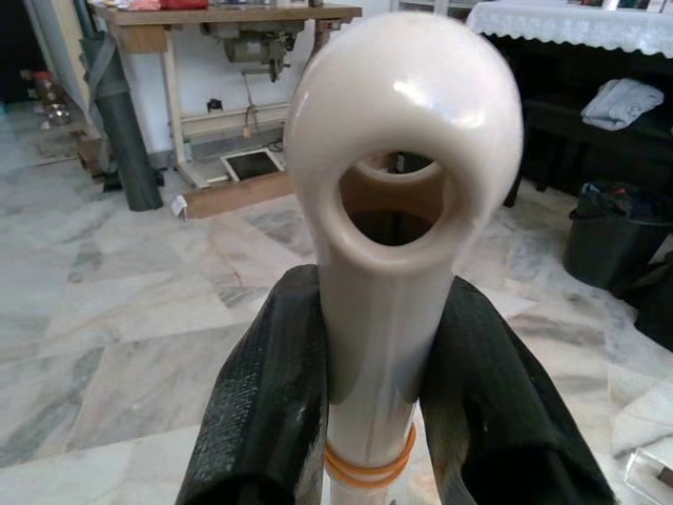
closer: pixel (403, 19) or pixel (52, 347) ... pixel (403, 19)
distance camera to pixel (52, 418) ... 94.0 cm
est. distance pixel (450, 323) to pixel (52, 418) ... 114.2 cm
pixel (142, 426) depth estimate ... 93.0 cm
